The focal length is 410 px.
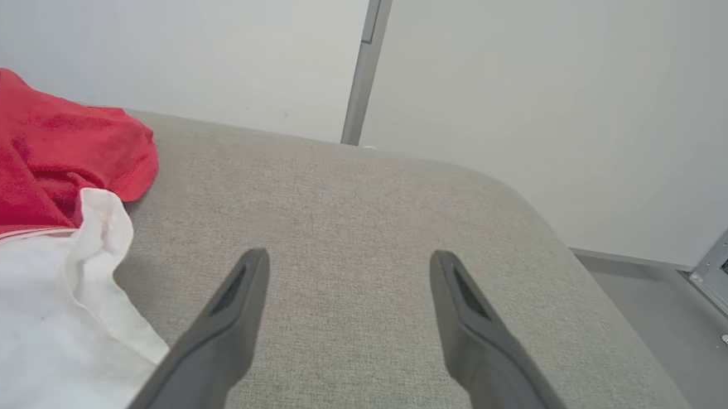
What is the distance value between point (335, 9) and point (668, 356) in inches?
35.47

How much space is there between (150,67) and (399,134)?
0.43 metres

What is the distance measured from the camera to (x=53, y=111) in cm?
24.6

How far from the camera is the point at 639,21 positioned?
0.66 m

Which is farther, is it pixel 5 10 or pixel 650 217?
pixel 650 217

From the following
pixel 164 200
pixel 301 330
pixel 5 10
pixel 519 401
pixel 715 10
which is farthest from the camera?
pixel 715 10

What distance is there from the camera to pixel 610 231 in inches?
36.19

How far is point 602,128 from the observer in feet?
2.53

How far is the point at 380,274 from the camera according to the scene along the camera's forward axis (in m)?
0.29

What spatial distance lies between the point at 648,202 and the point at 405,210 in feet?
2.46

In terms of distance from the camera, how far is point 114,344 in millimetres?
186

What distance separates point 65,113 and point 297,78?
1.374 ft

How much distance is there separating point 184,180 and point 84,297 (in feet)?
0.50

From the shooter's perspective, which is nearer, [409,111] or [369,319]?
[369,319]

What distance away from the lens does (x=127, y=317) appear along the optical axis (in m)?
0.19

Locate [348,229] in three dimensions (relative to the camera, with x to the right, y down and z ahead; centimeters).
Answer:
(-1.3, 2.0, 32.7)

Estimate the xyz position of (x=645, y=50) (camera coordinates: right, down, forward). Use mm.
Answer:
(475, -261, 691)

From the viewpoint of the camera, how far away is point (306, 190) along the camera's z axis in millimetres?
361

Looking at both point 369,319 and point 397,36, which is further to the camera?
point 397,36

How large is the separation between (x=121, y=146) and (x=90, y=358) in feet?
0.49

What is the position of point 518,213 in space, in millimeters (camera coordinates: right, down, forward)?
(170, 10, 458)

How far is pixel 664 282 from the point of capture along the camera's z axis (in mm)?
1052

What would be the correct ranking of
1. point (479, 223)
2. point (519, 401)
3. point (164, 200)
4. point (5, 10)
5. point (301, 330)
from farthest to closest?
point (5, 10) → point (479, 223) → point (164, 200) → point (301, 330) → point (519, 401)
